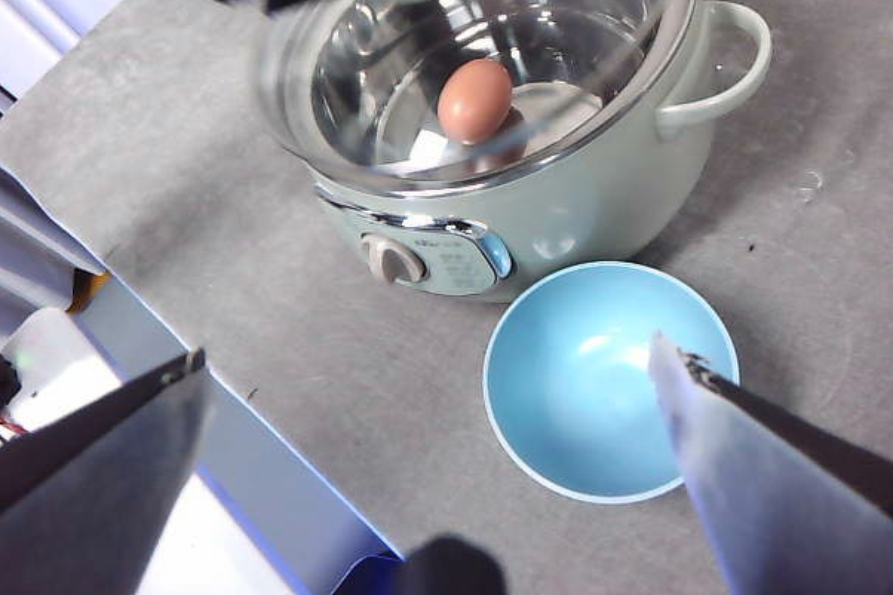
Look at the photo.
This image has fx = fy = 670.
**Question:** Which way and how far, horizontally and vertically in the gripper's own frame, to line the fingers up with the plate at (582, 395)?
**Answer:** right by 0.080 meters, down by 0.143 meters

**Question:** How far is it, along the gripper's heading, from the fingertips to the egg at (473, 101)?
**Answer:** 0.288 meters

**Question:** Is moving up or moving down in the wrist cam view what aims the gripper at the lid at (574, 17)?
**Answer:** up

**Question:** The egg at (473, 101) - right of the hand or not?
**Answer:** yes

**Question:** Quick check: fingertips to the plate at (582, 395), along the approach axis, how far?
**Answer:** 0.197 meters

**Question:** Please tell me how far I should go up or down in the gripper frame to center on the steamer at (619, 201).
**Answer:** down by 0.033 meters

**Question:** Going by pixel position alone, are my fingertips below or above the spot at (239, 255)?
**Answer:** below

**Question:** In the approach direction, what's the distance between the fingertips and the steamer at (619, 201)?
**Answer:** 0.206 meters

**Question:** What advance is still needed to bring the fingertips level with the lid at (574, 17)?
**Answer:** 0.347 meters

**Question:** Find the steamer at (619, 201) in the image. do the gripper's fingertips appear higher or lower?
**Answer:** lower

